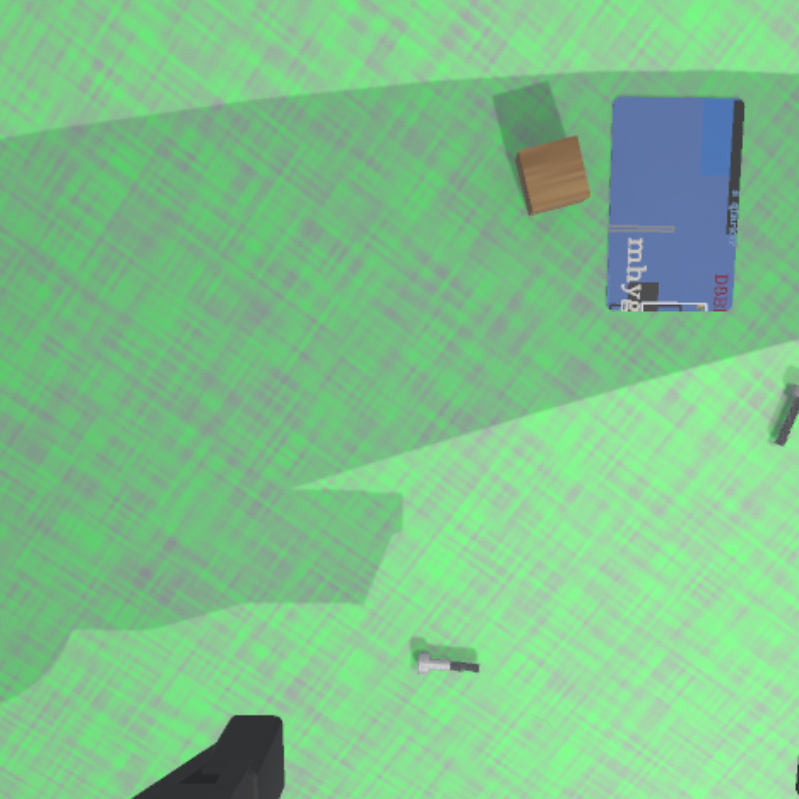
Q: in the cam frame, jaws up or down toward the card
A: Up, in its own frame.
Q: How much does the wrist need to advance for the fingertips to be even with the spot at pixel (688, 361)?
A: Something like 0.207 meters.
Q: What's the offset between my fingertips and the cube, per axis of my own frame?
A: It's 0.016 meters right, 0.117 meters up and 0.182 meters forward.
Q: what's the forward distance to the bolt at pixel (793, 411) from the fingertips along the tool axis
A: 0.202 meters ahead.
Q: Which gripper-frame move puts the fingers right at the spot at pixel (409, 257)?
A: The fingertips need to go 0.041 meters left, 0.087 meters up and 0.204 meters forward.
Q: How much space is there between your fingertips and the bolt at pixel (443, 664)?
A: Close to 0.222 meters.
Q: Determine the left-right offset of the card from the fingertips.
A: Looks like 0.069 meters right.
